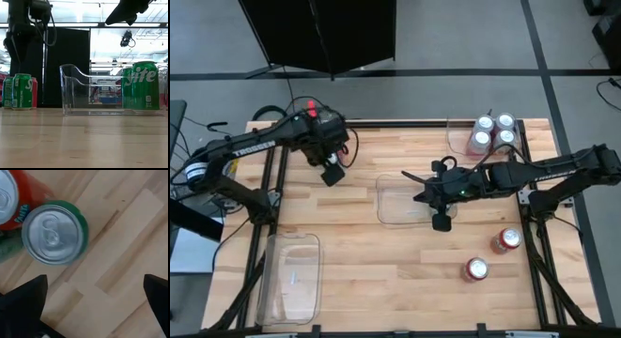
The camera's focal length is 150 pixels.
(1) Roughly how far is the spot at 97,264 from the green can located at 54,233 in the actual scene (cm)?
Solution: 14.8
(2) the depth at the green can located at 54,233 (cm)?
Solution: 13.5
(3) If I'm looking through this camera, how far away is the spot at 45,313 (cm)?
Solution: 30.0
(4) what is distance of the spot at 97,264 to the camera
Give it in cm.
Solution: 26.9
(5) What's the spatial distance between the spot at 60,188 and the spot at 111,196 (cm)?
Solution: 8.3
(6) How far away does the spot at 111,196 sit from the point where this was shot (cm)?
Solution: 24.0
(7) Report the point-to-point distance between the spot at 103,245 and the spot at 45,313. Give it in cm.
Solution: 17.8
